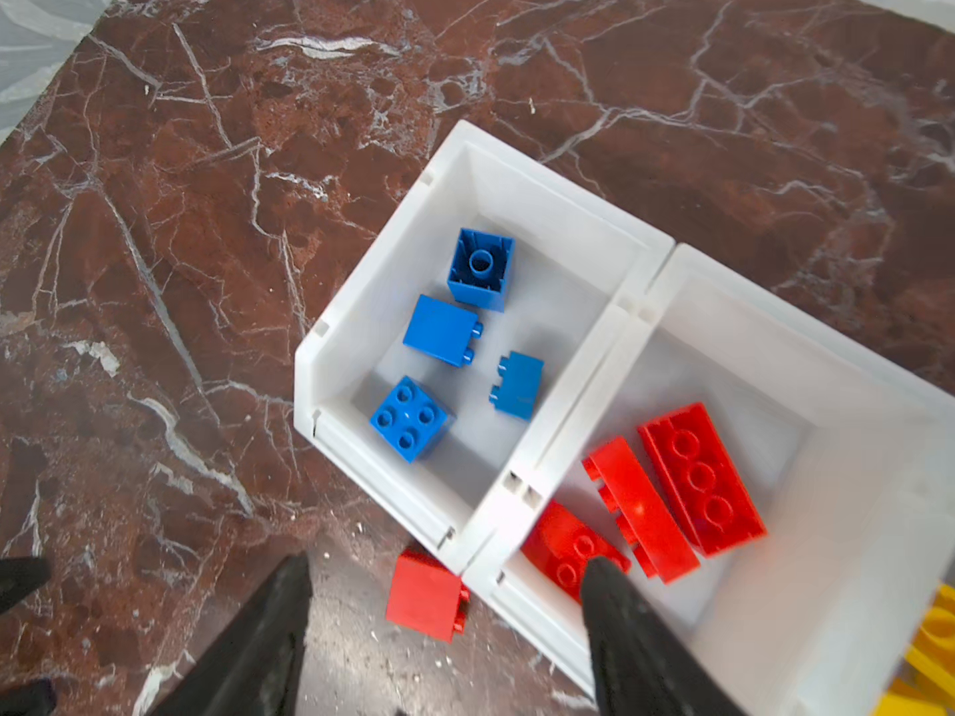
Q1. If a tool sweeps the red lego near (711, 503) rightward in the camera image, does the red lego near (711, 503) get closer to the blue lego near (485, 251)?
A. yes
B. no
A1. B

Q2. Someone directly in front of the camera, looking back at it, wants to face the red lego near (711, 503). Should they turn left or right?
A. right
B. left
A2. B

